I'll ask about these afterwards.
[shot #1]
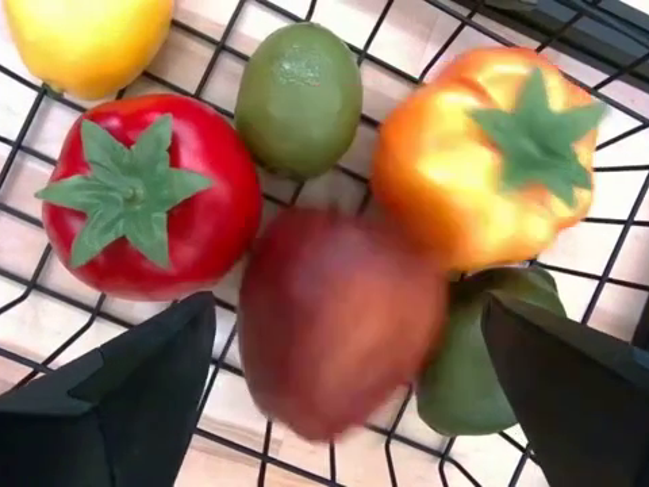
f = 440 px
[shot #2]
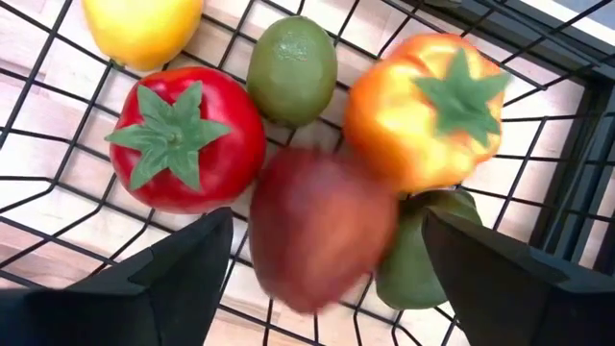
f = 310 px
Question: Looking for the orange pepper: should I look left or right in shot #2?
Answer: right

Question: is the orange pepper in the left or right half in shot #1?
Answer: right

